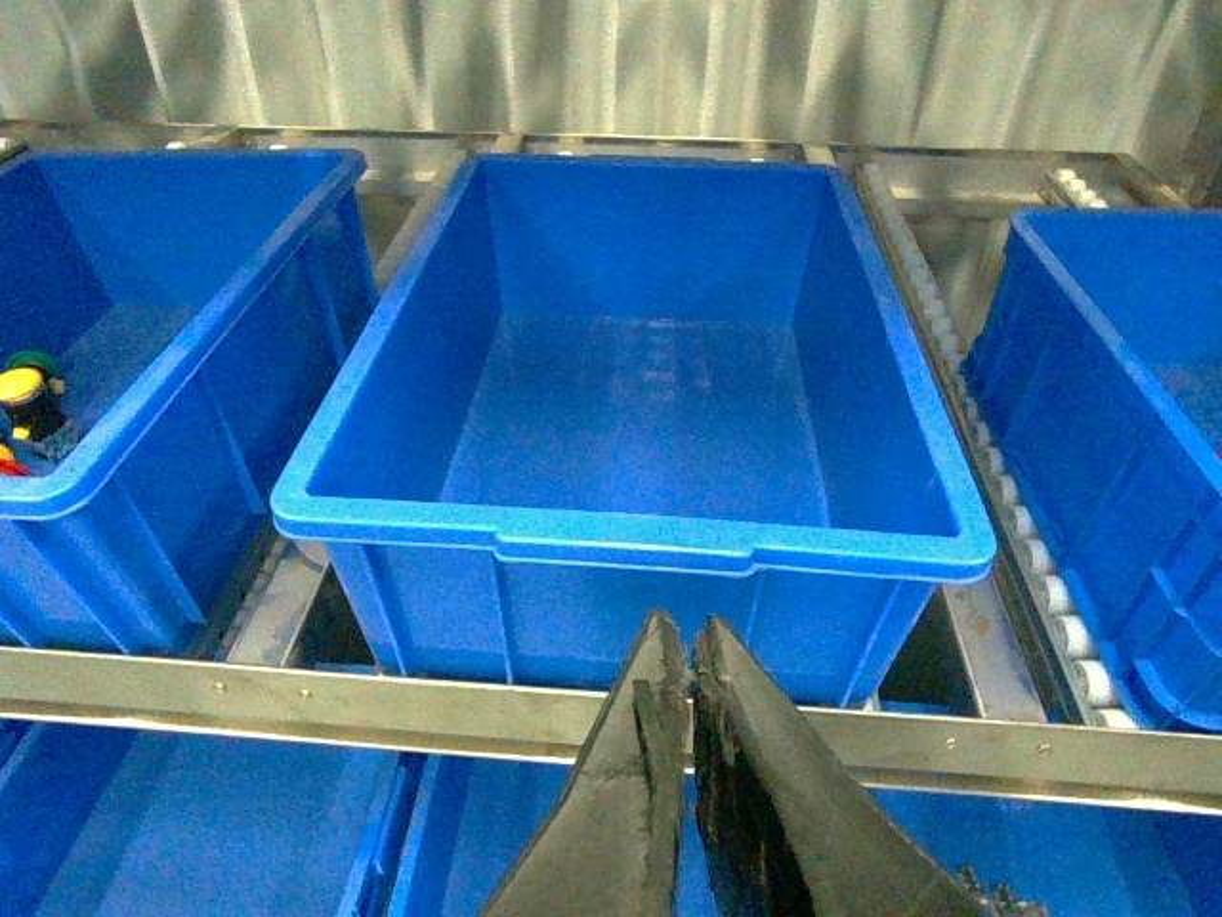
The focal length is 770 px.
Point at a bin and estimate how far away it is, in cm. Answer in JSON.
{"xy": [634, 386], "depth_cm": 72.3}
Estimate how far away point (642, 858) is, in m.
0.062
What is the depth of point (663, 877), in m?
0.060
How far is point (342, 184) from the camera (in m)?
0.664
